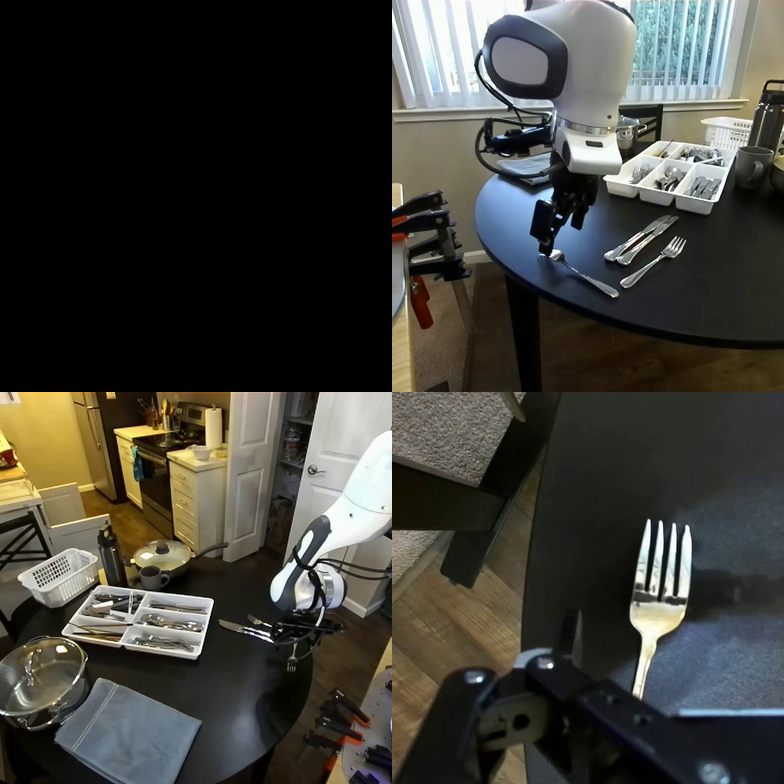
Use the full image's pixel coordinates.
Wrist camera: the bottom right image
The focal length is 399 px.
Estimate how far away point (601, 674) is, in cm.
20.9
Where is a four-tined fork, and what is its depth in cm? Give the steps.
Position in the image: (658, 612)
Endpoints: (630, 606), (684, 615)
Size in the image = √((684 - 630)² + (615 - 606)²) = 55 px
True size ≈ 2.6 cm
Distance = focal length × true size / size in the image = 399 × 2.6 / 55 = 18.9 cm
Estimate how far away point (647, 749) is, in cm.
7.5
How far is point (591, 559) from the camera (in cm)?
20.1
